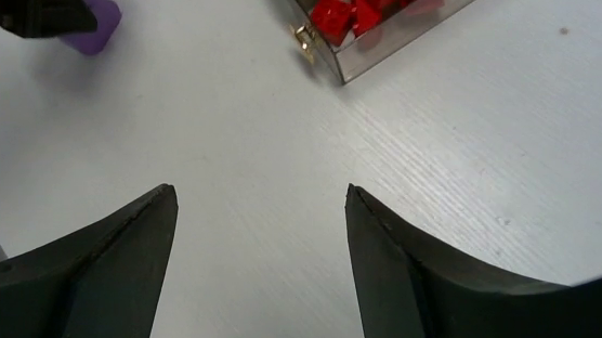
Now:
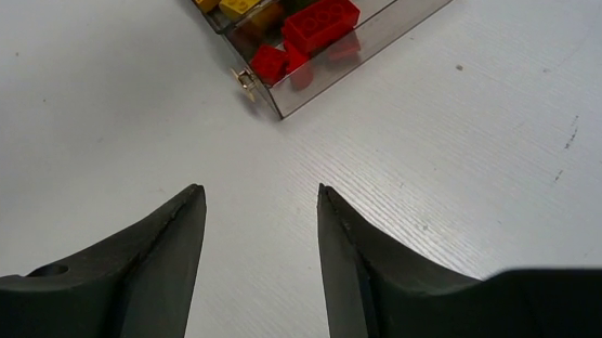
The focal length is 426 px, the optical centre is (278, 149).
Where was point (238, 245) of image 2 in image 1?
[291, 225]
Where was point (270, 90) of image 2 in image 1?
[334, 52]
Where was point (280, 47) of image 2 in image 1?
out of view
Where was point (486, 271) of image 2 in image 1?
[578, 277]
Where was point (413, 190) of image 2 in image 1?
[495, 177]
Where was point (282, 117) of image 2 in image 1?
[343, 82]
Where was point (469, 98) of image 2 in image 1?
[573, 70]
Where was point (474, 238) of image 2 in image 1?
[566, 240]
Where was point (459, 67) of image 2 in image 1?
[564, 31]
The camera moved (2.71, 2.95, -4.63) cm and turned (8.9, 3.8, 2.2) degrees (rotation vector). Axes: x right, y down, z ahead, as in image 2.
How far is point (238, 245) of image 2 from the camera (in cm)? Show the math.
Same point in image 1: (291, 225)
Lens distortion: small
Without the rotation = (291, 225) rotated by (-8.9, -3.8, -2.2) degrees = (267, 296)
Parallax in y = 296 - 245 = 51 px
Pixels from centre = 296 - 149 = 147 px
Depth = (focal length * move down - pixels from centre * move ahead) / parallax = (426 * 2.95 - 147 * (-4.63)) / 51 = (1256.7 - (-680.61)) / 51 = 1937.31 / 51 = 38.0 cm
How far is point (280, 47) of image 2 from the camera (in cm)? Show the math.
Same point in image 1: out of view, so can't triangulate
Depth: about 45.1 cm
